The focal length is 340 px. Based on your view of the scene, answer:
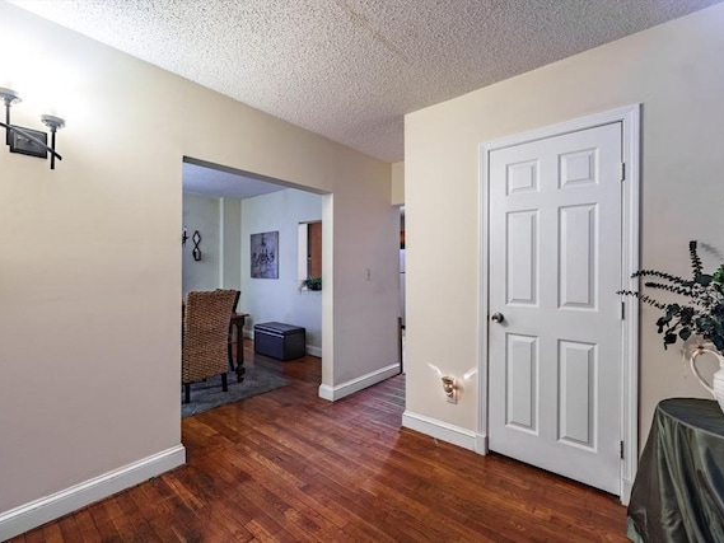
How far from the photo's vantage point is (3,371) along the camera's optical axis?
161cm

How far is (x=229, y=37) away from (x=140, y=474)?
2.50m

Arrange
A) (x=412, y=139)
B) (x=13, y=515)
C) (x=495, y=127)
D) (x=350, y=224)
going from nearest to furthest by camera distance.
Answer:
(x=13, y=515) < (x=495, y=127) < (x=412, y=139) < (x=350, y=224)

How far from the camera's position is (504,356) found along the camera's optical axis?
225 centimetres

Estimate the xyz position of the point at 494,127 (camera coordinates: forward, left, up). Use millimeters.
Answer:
(2285, -880, 956)

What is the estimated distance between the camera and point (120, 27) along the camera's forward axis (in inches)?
69.6

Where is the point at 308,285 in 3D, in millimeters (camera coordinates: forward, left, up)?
(4990, 775, -202)

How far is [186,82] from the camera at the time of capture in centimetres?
224

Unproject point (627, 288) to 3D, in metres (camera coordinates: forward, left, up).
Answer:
(1.81, -1.40, -0.09)

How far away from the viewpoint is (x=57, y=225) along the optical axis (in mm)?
1757

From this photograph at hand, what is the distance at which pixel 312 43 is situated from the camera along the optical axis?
1.88 m

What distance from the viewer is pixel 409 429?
268 centimetres

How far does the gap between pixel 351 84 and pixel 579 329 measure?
2.09m

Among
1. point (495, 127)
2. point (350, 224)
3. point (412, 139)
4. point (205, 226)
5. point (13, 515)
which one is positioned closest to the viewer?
point (13, 515)

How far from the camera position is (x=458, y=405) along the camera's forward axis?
8.06 ft

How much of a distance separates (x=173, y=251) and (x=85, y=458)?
1208 mm

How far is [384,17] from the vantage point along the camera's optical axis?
5.53 feet

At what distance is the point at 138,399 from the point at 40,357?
1.76 feet

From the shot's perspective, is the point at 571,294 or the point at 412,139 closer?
the point at 571,294

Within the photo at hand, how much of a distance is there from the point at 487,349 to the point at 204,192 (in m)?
5.04

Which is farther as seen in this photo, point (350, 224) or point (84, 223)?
point (350, 224)

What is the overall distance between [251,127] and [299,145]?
1.57 ft

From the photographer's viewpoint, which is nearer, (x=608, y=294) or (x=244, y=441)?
(x=608, y=294)
